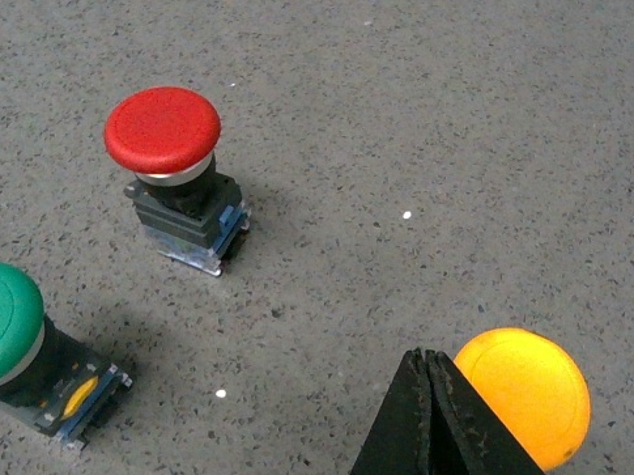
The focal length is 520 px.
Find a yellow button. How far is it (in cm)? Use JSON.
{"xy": [522, 373], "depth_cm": 14.3}
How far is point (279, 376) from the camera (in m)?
0.217
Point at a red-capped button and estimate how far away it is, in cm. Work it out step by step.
Position in the image: (164, 128)
Edges: (105, 130), (220, 130)
Span in the image = 220 - 105 = 115 px
Real span ≈ 3.8 cm
Distance = focal length × real span / span in the image = 520 × 3.8 / 115 = 17.2 cm
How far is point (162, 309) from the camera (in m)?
0.228
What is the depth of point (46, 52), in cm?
30.5
